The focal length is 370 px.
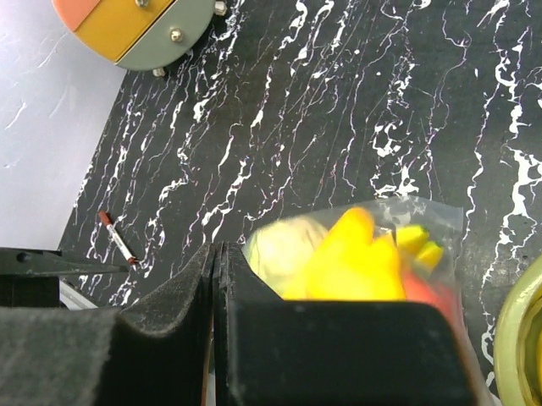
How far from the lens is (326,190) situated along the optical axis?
44.4cm

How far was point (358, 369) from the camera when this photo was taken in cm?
3.1

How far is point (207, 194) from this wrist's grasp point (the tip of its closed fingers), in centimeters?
39.7

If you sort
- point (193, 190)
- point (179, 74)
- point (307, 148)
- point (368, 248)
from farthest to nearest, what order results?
point (179, 74) > point (193, 190) > point (307, 148) > point (368, 248)

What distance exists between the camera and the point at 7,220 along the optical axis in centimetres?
65.4

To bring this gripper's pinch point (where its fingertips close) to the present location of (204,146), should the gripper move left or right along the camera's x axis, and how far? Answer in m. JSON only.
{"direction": "left", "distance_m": 0.082}

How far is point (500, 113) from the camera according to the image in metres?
0.377

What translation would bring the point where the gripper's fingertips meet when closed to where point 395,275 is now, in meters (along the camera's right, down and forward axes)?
(0.110, 0.033, 0.123)

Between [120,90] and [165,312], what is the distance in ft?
2.525

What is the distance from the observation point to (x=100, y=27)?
539mm

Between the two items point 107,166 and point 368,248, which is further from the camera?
point 107,166

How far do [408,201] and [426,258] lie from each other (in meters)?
0.076

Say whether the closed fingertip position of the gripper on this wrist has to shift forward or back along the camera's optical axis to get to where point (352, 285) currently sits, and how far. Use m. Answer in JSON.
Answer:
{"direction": "forward", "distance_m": 0.124}

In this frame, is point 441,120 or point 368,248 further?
point 441,120

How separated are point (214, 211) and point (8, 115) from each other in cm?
44.1

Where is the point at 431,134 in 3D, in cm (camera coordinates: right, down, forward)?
(16.8, -7.3, 40.4)

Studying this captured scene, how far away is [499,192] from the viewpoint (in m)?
0.358

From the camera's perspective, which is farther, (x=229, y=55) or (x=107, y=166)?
(x=107, y=166)

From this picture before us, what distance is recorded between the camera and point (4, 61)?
0.598 metres

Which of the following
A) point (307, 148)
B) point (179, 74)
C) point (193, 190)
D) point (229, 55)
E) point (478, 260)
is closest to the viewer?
point (478, 260)

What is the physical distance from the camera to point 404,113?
1.396 feet

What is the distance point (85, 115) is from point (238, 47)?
0.367 m

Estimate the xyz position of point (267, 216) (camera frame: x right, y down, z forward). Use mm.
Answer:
(-6, 18, 474)

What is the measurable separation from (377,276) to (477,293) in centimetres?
13.3

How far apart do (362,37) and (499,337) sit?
40.6cm

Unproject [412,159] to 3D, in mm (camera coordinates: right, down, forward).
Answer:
(150, -46, 406)

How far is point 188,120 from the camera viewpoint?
606mm
